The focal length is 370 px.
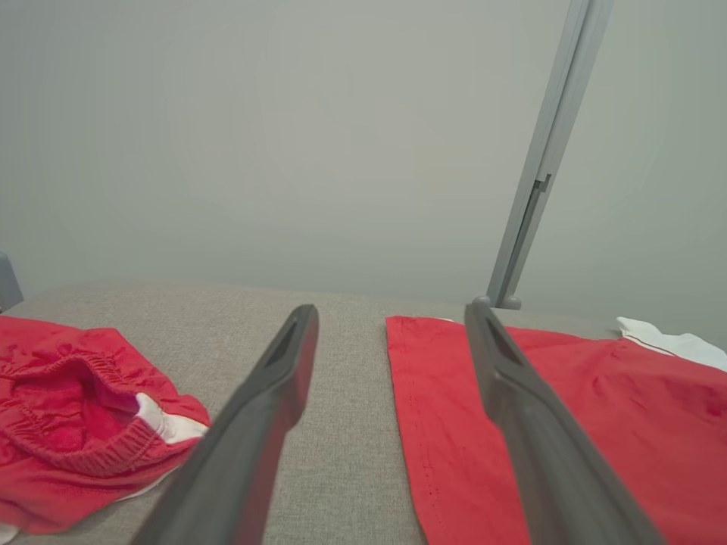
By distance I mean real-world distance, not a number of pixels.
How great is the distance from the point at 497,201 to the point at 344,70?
1.120 ft

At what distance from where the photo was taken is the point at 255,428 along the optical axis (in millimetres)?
70

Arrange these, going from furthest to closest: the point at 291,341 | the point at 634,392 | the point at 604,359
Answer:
the point at 604,359 → the point at 634,392 → the point at 291,341

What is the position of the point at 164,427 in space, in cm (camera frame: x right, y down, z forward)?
(-11.0, 8.6, 21.8)

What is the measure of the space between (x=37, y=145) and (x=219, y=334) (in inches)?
19.84

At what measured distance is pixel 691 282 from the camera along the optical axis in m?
0.732

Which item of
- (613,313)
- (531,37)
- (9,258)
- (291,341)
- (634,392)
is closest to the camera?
(291,341)

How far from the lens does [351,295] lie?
45.0cm

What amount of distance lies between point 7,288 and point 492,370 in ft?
2.990

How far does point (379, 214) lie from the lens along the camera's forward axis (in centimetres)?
66.9

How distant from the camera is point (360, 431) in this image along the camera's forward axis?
0.261 meters

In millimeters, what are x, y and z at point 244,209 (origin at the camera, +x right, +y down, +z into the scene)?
(-201, -108, 657)

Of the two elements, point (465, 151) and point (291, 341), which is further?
point (465, 151)

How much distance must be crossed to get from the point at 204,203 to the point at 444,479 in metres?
0.579

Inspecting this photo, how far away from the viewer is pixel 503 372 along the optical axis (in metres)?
0.077

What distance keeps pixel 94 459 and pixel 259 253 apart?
20.69 inches

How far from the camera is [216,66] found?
55.2 centimetres

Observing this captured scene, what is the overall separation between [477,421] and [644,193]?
2.133 ft

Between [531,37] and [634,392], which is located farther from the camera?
[531,37]

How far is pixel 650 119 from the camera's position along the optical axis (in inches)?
23.69

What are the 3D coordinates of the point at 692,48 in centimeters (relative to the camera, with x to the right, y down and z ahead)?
(54.7, -37.5, 54.8)

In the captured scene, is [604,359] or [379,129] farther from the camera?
[379,129]

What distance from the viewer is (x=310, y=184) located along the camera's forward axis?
0.641 m
